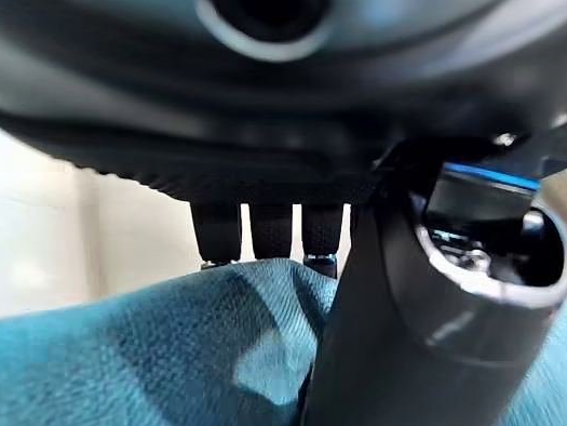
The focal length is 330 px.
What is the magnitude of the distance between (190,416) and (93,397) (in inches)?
0.92

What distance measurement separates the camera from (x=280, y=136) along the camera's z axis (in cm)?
6.2

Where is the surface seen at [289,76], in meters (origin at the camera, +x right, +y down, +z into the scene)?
(0.001, -0.021, 0.053)

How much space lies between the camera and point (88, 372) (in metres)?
0.09

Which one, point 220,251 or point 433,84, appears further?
point 220,251

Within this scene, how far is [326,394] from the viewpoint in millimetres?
73

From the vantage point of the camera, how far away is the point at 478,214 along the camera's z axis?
2.19 inches

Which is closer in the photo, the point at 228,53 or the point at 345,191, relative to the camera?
the point at 228,53

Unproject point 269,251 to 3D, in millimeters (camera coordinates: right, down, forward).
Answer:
(-5, 16, 133)

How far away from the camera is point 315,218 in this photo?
11.8cm

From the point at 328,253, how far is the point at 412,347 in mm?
81

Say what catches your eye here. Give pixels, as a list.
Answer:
- teal cloth [123, 386]

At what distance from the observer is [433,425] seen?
56mm

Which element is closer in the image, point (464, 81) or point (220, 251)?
point (464, 81)

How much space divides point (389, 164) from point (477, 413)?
0.164ft

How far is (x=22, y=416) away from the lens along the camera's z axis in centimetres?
7.5

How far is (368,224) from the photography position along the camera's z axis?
0.07 metres
